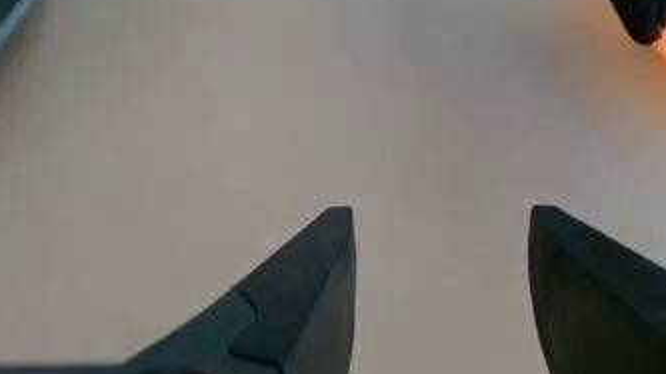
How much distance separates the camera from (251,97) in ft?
0.762

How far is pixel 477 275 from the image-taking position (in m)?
0.218

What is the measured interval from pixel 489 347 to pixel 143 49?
0.505 feet

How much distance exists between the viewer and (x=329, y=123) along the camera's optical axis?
23.5 cm

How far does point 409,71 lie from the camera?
0.864 feet

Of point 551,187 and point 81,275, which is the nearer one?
point 81,275

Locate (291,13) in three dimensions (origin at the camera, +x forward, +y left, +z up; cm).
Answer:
(26.2, 1.7, 7.1)

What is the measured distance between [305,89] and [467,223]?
0.077 metres

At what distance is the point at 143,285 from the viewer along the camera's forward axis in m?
0.184

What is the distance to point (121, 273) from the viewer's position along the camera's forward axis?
0.185m

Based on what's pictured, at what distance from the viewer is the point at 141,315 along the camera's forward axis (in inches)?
7.08

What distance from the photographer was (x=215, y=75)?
9.18 inches

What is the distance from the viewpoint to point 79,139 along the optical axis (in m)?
0.204

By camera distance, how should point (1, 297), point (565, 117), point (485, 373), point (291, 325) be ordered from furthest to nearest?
point (565, 117) > point (485, 373) > point (1, 297) > point (291, 325)

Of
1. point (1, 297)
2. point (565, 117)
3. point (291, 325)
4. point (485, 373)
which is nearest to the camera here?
point (291, 325)

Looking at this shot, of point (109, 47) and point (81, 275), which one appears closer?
point (81, 275)

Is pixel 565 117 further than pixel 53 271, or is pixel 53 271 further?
pixel 565 117

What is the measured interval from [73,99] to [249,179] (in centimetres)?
6.1

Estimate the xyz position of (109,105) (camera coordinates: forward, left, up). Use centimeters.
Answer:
(21.4, 7.2, 2.7)

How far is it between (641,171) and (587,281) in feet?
0.714

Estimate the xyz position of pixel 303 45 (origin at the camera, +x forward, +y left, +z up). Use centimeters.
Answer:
(25.4, 1.1, 5.6)

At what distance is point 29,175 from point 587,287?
0.165m

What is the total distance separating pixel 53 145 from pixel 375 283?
106 mm
